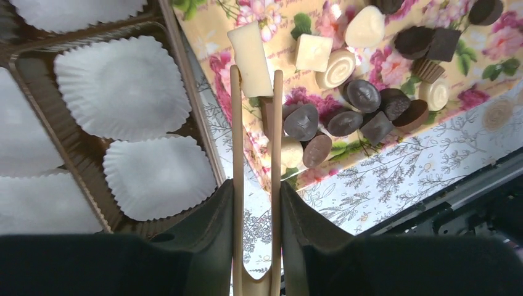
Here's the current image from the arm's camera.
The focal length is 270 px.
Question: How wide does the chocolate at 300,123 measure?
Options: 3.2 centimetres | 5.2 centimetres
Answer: 3.2 centimetres

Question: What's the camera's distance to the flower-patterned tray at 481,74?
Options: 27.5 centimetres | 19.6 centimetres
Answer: 27.5 centimetres

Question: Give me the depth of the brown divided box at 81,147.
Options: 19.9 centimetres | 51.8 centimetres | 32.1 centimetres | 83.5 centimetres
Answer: 19.9 centimetres

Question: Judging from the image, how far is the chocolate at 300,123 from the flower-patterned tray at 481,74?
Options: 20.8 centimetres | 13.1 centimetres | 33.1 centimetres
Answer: 20.8 centimetres

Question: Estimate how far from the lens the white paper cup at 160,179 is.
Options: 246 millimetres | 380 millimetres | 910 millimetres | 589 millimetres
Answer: 246 millimetres

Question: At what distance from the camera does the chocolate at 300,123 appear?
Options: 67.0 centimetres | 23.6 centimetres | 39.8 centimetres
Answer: 23.6 centimetres

